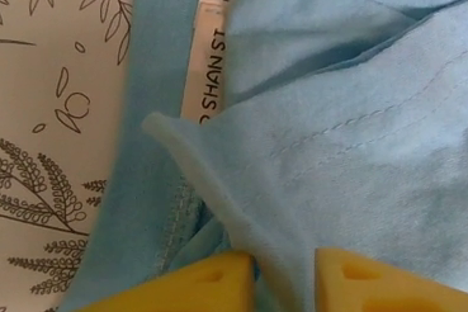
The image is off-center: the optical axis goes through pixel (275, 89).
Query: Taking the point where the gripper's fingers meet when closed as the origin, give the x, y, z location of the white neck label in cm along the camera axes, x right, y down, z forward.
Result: (-1.9, -4.6, 3.3)
